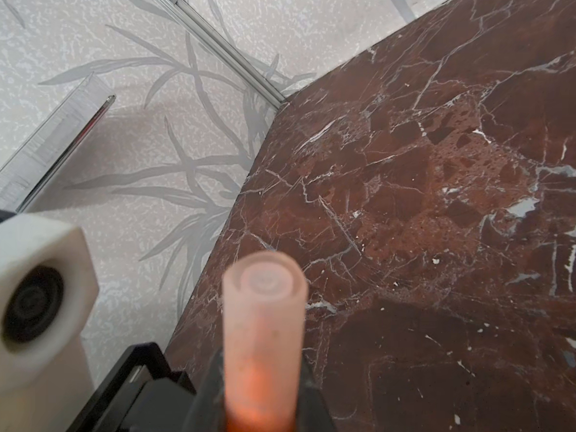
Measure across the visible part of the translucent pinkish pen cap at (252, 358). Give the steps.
Actual span: about 1.5 cm
Edge pixels: (224, 358), (300, 358)
Span in the image = 300 - 224 = 76 px
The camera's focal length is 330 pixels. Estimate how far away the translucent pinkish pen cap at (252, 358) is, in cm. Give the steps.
Distance = focal length * actual span / span in the image = 330 * 1.5 / 76 = 6.5 cm
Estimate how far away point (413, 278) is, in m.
0.305
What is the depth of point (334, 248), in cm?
41.1
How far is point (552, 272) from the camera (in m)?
0.227
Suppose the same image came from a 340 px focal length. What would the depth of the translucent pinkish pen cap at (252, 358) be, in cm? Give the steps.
Distance = focal length * actual span / span in the image = 340 * 1.5 / 76 = 6.7 cm
